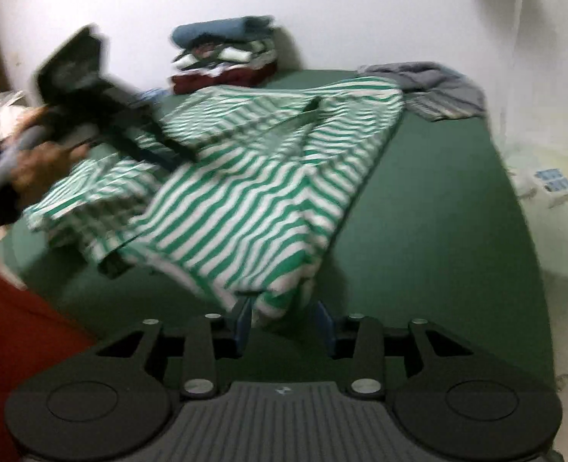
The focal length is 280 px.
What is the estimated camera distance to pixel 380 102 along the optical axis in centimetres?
46.5

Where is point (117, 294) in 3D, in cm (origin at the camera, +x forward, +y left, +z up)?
(24.3, 16.5, -6.2)

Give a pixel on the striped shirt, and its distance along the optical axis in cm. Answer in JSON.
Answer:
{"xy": [248, 198], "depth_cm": 29.4}

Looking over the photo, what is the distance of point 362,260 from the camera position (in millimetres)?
245

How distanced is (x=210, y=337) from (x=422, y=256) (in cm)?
21.8

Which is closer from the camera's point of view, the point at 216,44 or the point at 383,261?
the point at 383,261

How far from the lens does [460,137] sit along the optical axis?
387 mm

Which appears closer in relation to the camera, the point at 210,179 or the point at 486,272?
the point at 486,272

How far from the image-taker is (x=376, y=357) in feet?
0.229

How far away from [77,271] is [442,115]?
61.5 centimetres

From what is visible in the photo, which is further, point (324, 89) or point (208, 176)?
point (324, 89)

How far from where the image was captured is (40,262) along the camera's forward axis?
0.941 ft

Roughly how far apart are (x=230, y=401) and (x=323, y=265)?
7.87 inches

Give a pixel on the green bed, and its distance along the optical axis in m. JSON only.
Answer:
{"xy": [439, 214], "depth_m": 0.273}

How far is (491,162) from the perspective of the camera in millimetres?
335

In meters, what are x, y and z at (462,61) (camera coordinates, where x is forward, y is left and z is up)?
(0.538, -0.465, 0.443)

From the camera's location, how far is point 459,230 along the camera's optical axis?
254 millimetres

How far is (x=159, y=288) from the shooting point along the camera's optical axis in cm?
24.5

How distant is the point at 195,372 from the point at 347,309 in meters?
0.170
